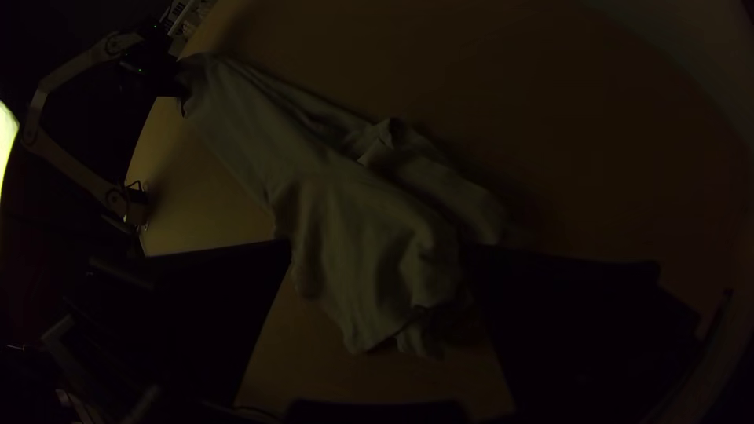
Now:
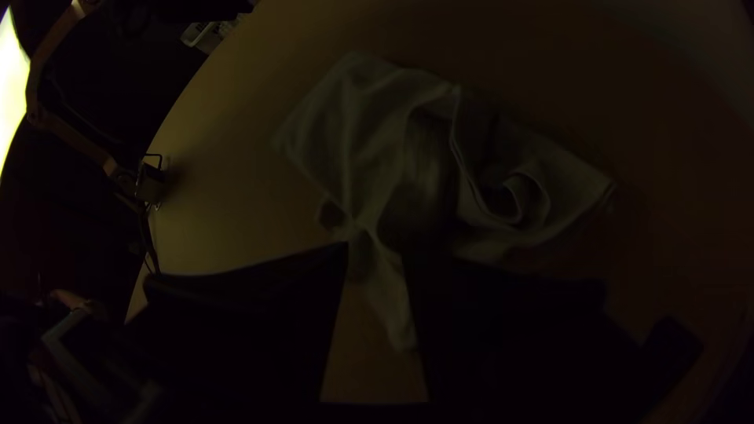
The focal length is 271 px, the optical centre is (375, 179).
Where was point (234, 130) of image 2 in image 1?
[199, 152]
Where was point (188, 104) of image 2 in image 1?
[157, 121]
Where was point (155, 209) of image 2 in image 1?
[143, 229]
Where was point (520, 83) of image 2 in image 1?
[457, 97]
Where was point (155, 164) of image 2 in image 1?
[137, 187]
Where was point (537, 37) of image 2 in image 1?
[482, 36]
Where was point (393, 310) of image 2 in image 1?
[343, 321]
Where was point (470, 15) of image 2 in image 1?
[410, 14]
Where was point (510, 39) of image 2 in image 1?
[451, 42]
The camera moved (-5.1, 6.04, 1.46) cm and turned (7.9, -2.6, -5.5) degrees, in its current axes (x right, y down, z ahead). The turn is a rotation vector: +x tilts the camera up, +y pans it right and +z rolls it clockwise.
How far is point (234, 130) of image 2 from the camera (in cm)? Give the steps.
Match in image 1: (199, 152)
Lens distortion: too large to triangulate
Depth ≈ 39.0 cm
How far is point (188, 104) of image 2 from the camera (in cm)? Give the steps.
Match in image 1: (157, 121)
Lens distortion: too large to triangulate
Depth ≈ 53.7 cm
